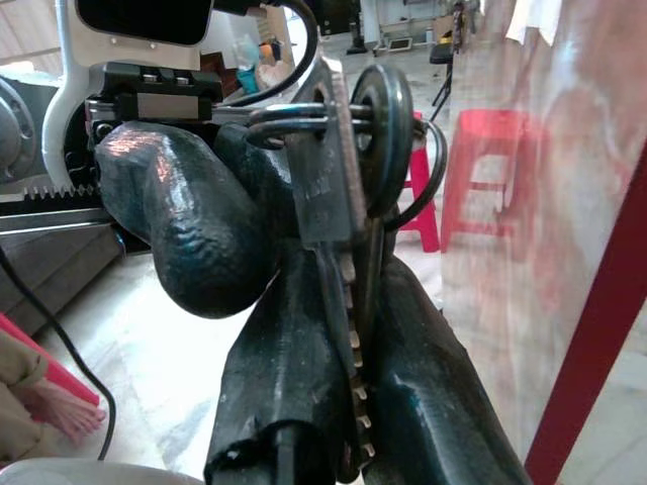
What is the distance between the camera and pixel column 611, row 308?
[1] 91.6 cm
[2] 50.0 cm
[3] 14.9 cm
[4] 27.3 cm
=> 3
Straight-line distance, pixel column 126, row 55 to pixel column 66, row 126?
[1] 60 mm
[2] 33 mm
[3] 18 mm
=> 2
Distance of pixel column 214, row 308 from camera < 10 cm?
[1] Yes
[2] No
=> 1
